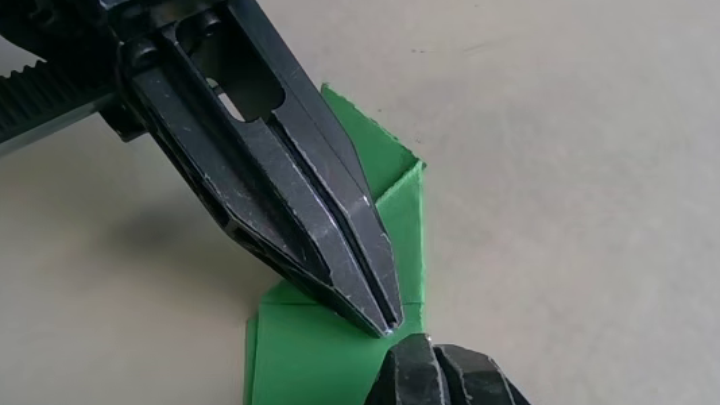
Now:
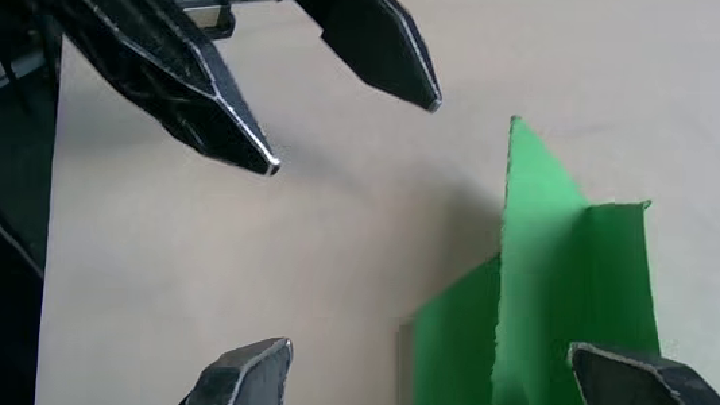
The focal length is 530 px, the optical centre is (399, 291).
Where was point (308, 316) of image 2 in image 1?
[106, 351]
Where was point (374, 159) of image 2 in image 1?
hidden
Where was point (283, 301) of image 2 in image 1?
[73, 332]
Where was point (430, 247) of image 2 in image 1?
hidden
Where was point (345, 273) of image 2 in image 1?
[160, 285]
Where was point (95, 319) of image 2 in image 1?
out of view
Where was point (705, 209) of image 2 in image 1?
[609, 180]
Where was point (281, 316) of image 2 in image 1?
[68, 354]
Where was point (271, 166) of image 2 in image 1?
moved
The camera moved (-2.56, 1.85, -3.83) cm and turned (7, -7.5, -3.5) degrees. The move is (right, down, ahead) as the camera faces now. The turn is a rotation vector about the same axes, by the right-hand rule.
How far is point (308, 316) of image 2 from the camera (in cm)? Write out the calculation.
Same point in image 1: (106, 351)
Lens distortion: small
With the camera's turn undone = (106, 351) rotated by (-7, 7.5, 3.5) degrees = (182, 397)
Parallax in x = 182 - 308 = -126 px
Pixels from centre = 182 - 399 = -217 px
Depth = (focal length * move right - pixels from centre * move ahead) / parallax = (530 * (-2.56) - (-217) * (-3.83)) / (-126) = (-1356.8 - 831.11) / (-126) = -2187.91 / (-126) = 17.4 cm
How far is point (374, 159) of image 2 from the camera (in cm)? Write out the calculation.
Same point in image 1: hidden, so can't triangulate
Depth by eye: about 21.3 cm
